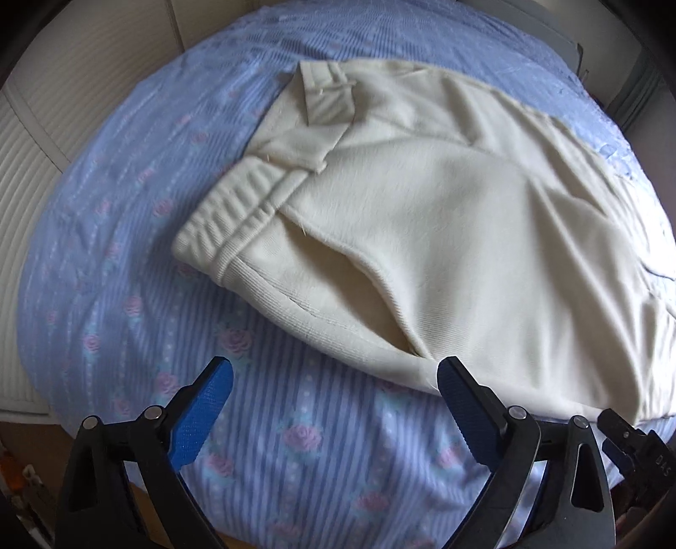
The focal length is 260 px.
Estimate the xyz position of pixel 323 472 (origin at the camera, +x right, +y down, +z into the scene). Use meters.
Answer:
(-0.007, 0.114, 0.130)

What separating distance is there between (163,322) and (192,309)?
0.091 feet

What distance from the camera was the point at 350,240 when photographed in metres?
0.143

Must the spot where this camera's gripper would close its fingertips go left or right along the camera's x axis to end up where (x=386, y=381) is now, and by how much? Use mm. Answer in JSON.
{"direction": "right", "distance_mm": 31}

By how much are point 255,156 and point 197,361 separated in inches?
5.65

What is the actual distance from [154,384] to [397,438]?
0.171 m

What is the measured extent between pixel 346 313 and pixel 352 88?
228 millimetres

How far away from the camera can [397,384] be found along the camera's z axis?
13.2 cm

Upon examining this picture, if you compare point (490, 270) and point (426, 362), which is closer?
point (426, 362)

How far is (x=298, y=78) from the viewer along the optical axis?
239 mm

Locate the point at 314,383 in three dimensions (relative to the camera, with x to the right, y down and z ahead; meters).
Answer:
(-0.012, 0.057, 0.146)

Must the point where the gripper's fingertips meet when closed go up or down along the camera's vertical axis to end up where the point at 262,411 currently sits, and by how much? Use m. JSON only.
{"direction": "down", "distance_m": 0.042}

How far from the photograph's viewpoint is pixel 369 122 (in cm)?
17.9

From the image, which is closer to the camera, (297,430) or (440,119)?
(297,430)

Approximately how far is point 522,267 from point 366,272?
12.9 cm

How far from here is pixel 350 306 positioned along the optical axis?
0.449 ft

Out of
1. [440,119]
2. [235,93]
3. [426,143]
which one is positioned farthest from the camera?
[235,93]

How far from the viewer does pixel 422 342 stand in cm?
13.6

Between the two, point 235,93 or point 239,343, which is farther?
point 235,93

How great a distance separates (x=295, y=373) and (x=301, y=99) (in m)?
0.258

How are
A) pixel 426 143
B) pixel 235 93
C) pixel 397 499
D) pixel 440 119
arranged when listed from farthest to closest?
pixel 235 93 > pixel 440 119 > pixel 426 143 > pixel 397 499

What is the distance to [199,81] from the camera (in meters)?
0.262

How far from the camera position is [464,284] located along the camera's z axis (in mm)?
151

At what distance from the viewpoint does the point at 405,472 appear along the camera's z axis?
12.9 cm

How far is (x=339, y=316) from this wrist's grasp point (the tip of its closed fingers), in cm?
2.0

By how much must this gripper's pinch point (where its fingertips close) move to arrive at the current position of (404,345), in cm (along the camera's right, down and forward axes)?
(3.8, -0.3, 0.6)

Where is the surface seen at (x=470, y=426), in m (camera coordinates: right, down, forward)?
(0.048, 0.050, 0.074)
